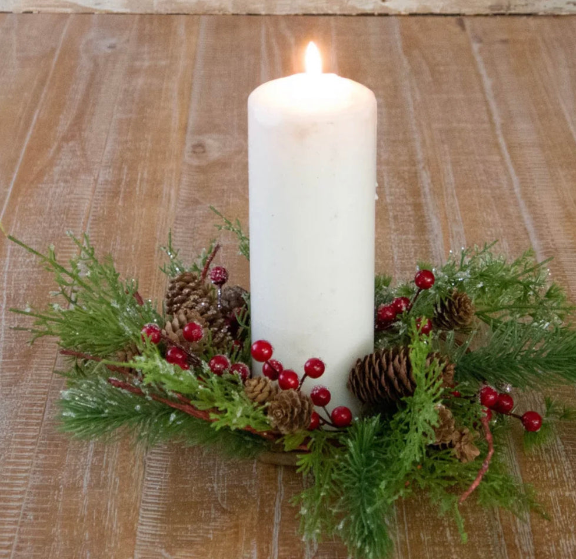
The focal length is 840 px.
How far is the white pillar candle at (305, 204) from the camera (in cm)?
50.1
